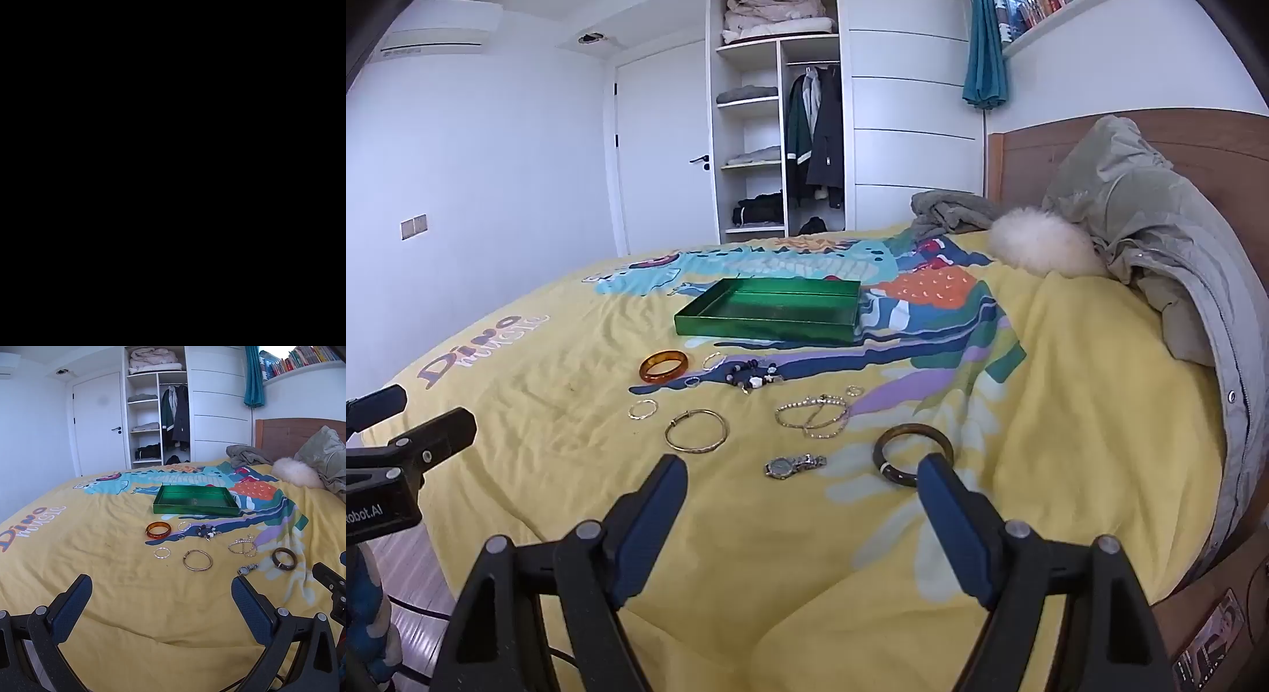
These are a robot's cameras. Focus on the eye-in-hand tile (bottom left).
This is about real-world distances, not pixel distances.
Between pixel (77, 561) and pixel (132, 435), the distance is 1853 mm.
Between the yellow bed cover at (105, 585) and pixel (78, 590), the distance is 260 mm.
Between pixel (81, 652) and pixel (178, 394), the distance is 2133 mm.
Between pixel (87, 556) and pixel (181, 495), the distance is 472 mm.
